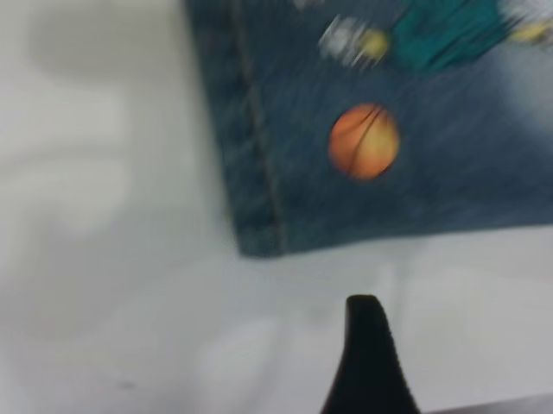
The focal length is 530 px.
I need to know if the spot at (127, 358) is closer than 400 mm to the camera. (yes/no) Yes.
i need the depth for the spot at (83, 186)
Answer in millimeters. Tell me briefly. The camera is 189 mm from the spot at (83, 186).
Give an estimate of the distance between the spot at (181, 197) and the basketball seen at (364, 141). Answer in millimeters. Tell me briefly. 72 mm or so.
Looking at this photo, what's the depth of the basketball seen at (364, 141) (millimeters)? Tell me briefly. 202 mm from the camera.
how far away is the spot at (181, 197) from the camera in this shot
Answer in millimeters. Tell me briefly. It's roughly 195 mm from the lens.
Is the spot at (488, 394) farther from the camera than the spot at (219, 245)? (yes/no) Yes.
